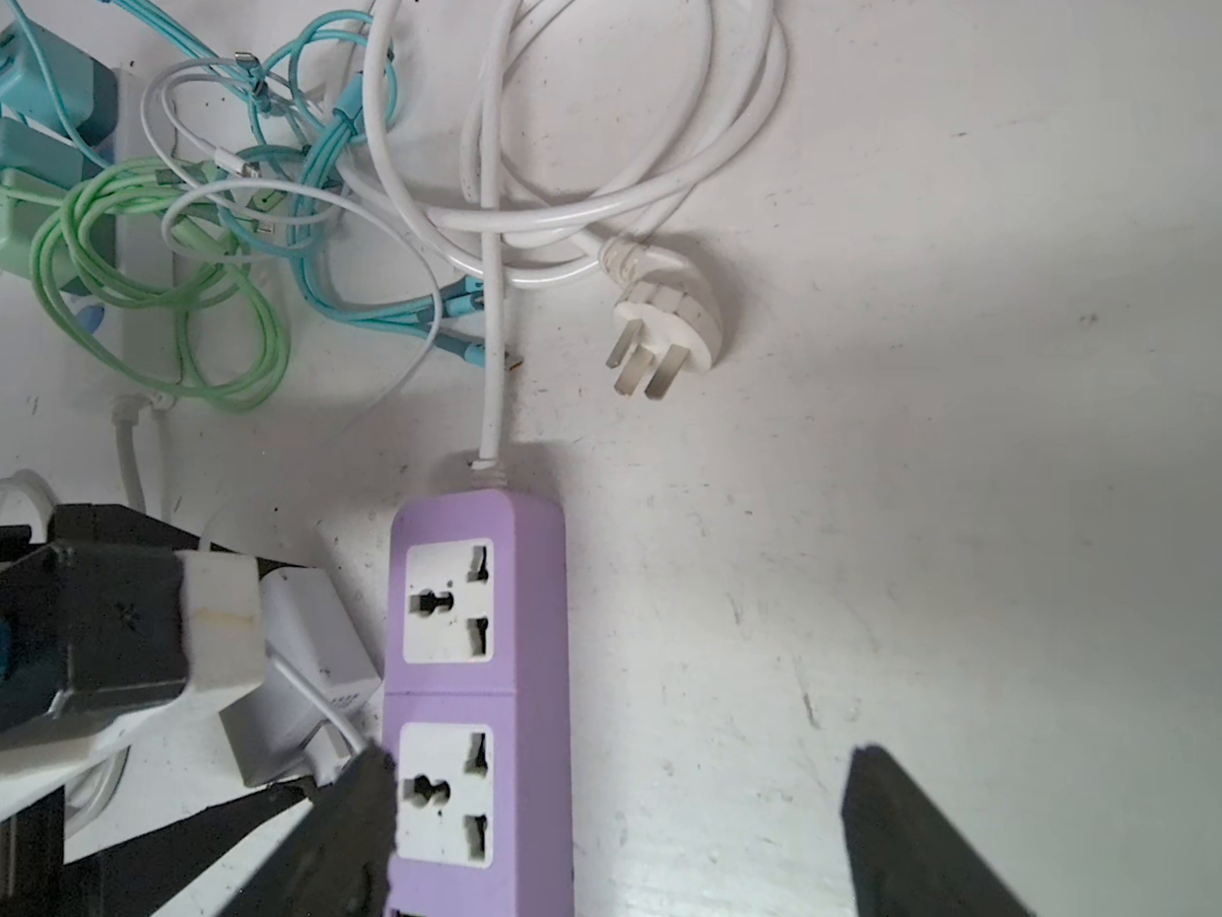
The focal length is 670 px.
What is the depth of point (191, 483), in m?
0.314
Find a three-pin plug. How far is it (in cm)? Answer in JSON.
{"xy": [663, 318], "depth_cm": 19.6}
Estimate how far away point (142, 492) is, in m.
0.314
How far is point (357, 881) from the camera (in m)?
0.080
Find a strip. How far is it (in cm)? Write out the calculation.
Position in the image: (530, 688)
Edges: (382, 744), (570, 744)
Span in pixels = 570 - 382 = 188 px
True span: about 5.7 cm
Distance from the camera = focal length * true span / span in pixels = 670 * 5.7 / 188 = 20.3 cm
